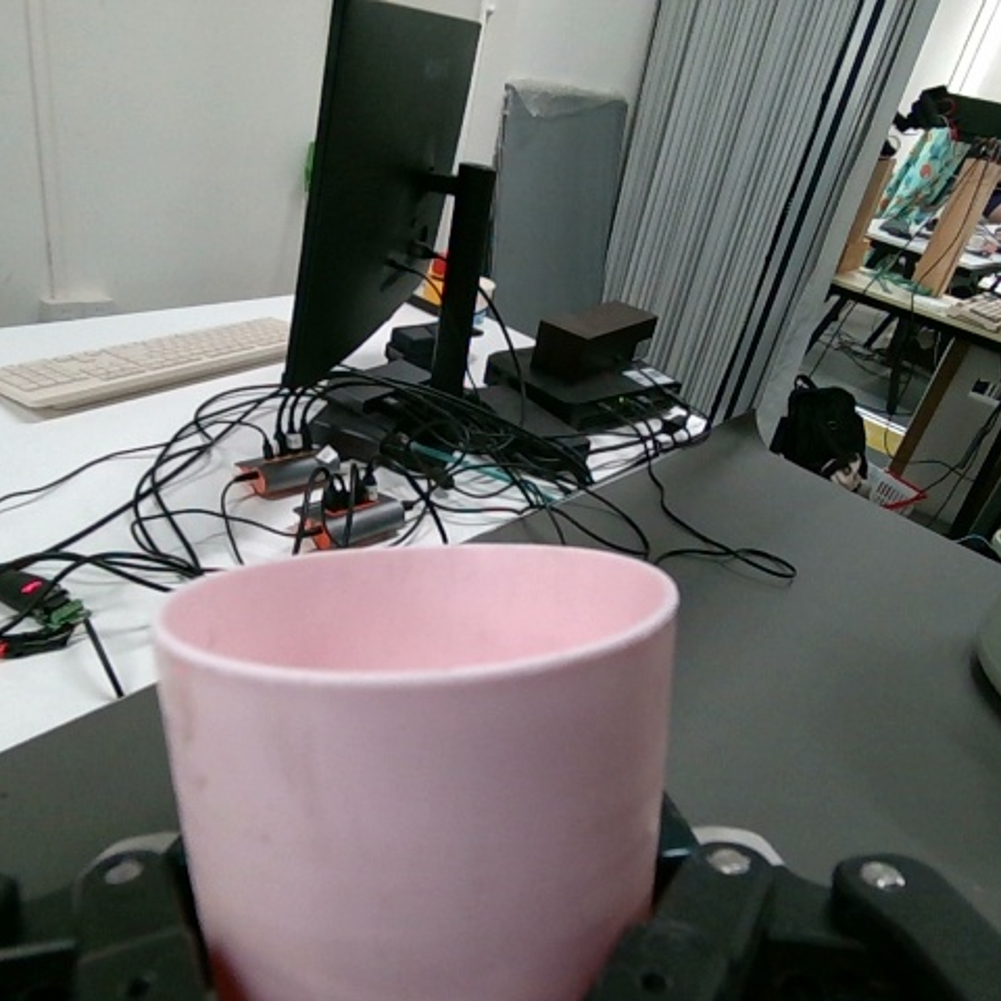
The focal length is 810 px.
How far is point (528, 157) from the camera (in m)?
2.152
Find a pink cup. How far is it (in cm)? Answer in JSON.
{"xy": [420, 770], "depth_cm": 8.2}
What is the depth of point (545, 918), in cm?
9.2
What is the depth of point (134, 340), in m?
1.116
